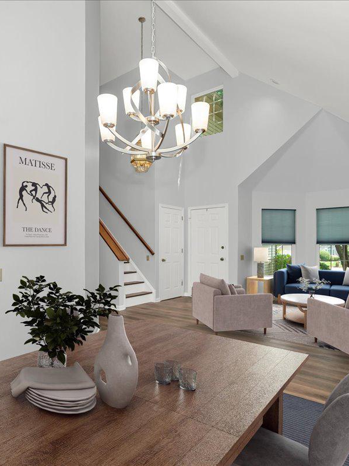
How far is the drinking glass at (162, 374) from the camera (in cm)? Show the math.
Edges: (164, 361), (164, 385)
True size ≈ 9.4 cm
Size in the image = 385 - 361 = 24 px
Focal length ≈ 330 px
Distance = focal length · true size / size in the image = 330 · 9.4 / 24 = 129.2 cm
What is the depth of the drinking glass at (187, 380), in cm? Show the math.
Edges: (187, 368), (188, 390)
True size ≈ 8.4 cm
Size in the image = √((188 - 187)² + (390 - 368)²) = 22 px
Distance = focal length · true size / size in the image = 330 · 8.4 / 22 = 126.0 cm
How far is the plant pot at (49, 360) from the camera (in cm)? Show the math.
Edges: (37, 359), (66, 362)
True size ≈ 11.3 cm
Size in the image = √((66 - 37)² + (362 - 359)²) = 29 px
Distance = focal length · true size / size in the image = 330 · 11.3 / 29 = 128.6 cm
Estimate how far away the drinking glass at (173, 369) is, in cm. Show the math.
Edges: (171, 359), (177, 381)
True size ≈ 8.9 cm
Size in the image = √((177 - 171)² + (381 - 359)²) = 23 px
Distance = focal length · true size / size in the image = 330 · 8.9 / 23 = 127.7 cm
